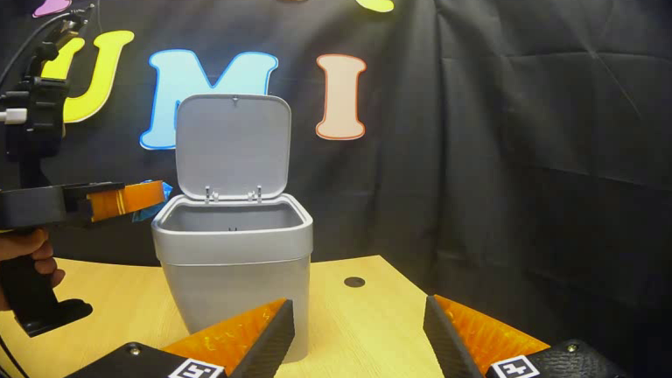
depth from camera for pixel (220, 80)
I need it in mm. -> About 623 mm.
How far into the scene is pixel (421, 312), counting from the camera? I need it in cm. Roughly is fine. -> About 53 cm.
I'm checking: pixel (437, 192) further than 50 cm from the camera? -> Yes.
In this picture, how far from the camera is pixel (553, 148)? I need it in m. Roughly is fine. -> About 0.58 m.
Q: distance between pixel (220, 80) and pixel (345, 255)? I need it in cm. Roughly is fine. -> About 70 cm.
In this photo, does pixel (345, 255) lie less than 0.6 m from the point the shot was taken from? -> No.
